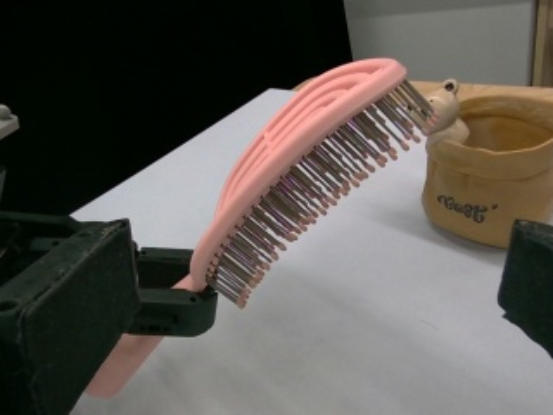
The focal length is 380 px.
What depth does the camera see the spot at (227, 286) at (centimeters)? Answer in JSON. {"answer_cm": 16.3}
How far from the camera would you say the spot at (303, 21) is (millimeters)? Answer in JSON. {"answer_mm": 1419}
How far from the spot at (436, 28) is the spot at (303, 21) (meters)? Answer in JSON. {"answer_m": 0.495}
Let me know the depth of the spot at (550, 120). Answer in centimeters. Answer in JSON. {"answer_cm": 22.2}
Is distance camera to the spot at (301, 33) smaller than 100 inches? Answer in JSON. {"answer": true}
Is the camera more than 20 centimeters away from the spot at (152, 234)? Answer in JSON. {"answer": true}
